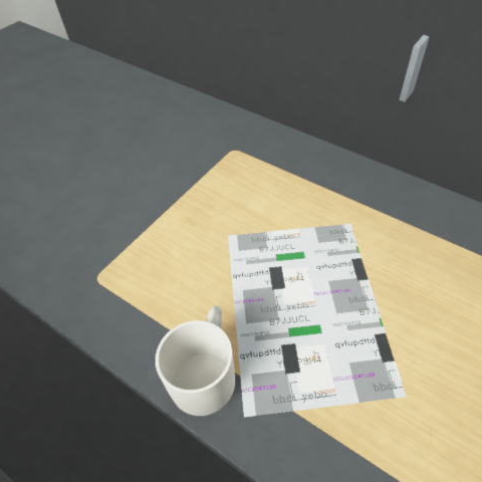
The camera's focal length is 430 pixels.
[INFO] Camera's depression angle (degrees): 51
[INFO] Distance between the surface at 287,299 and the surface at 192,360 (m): 0.165
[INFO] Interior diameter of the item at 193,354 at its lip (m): 0.082
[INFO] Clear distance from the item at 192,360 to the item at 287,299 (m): 0.008
